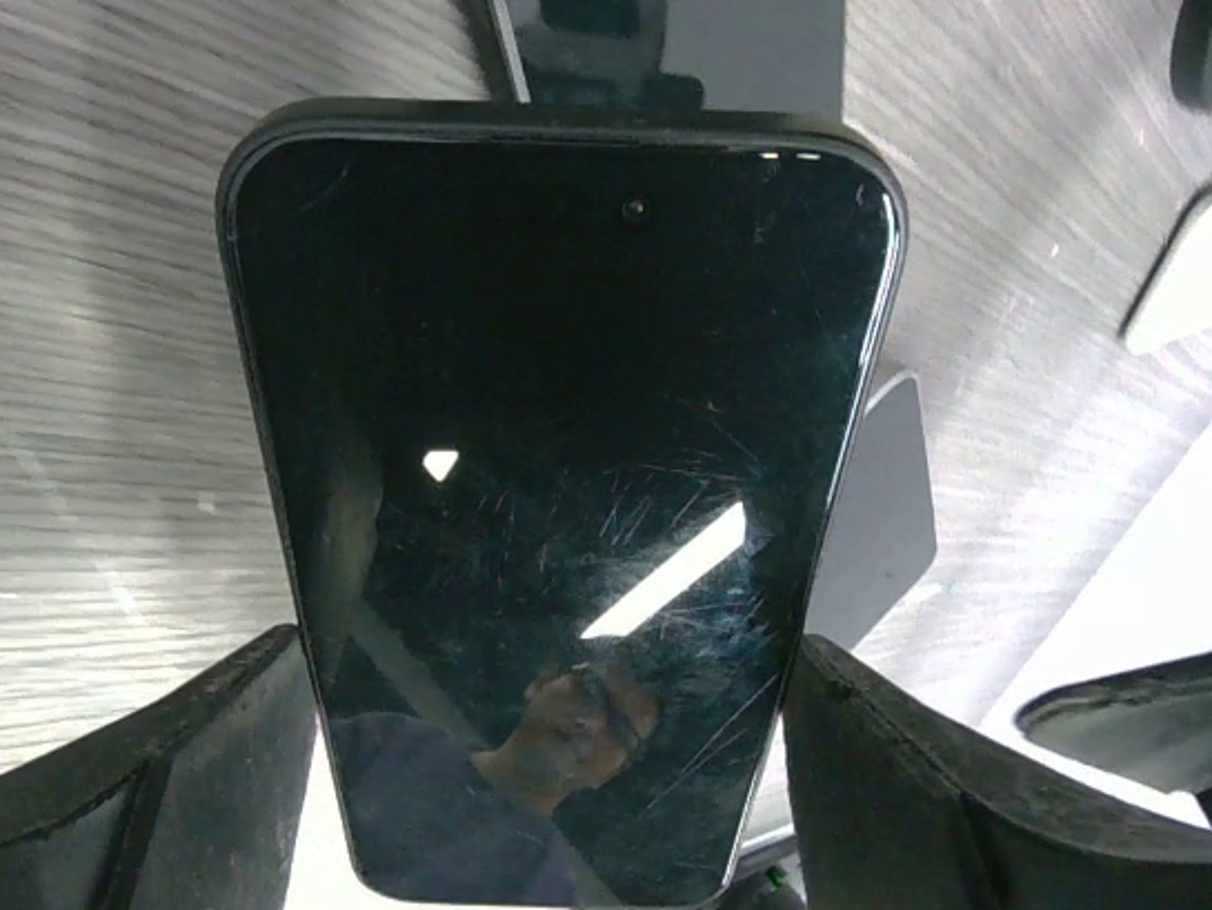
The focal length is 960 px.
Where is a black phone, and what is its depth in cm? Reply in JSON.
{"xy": [561, 299], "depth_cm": 10.1}
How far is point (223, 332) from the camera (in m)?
0.145
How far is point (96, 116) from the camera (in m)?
0.118
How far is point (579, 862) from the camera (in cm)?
17.4
